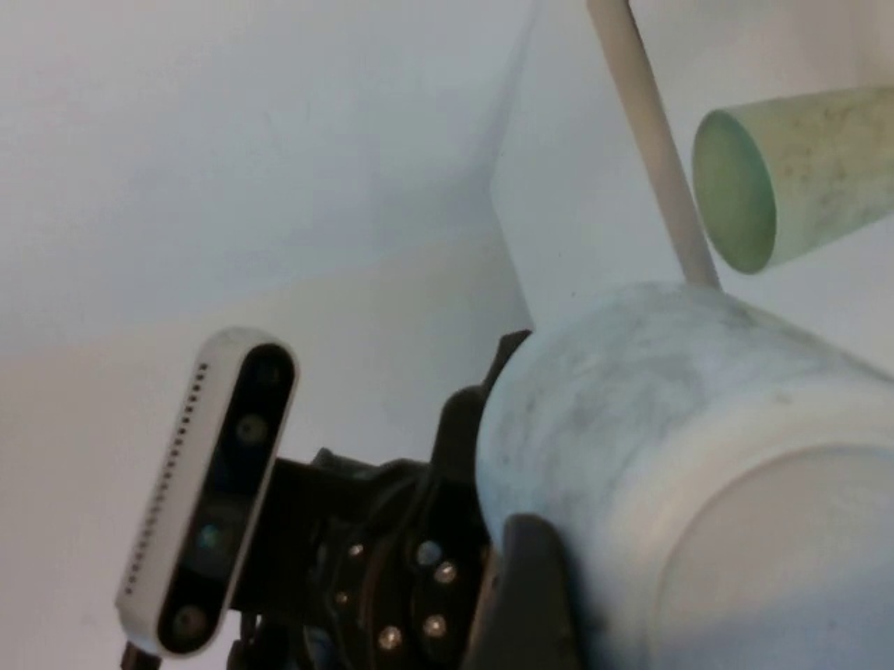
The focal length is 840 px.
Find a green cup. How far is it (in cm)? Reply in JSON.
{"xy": [792, 173], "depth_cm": 31.0}
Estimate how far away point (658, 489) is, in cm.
10.5
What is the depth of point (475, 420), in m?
0.201
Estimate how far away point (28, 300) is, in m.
0.855
